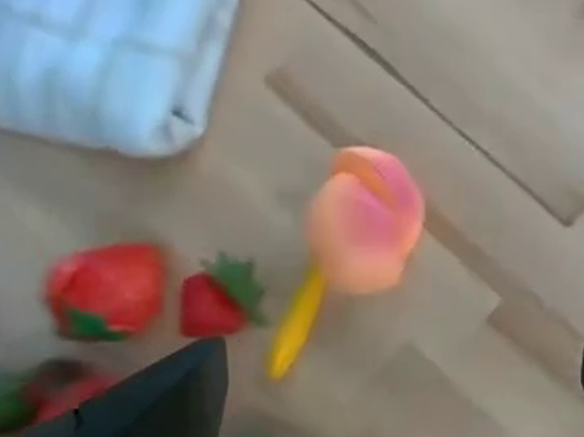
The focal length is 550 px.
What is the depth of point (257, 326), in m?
0.259
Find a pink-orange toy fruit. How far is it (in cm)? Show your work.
Pixel: (366, 209)
Opposite edges: (333, 289), (394, 157)
Apparent size = √((394 − 333)² + (289 − 157)²) = 145 px
Physical size ≈ 6.1 cm
Depth = focal length × physical size ÷ apparent size = 550 × 6.1 ÷ 145 = 23.1 cm
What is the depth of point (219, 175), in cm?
26.4
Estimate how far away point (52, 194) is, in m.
0.269
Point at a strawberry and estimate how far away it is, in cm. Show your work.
Pixel: (222, 294)
Opposite edges: (182, 295), (262, 295)
Apparent size = 262 − 182 = 80 px
Physical size ≈ 3.5 cm
Depth = focal length × physical size ÷ apparent size = 550 × 3.5 ÷ 80 = 24.1 cm
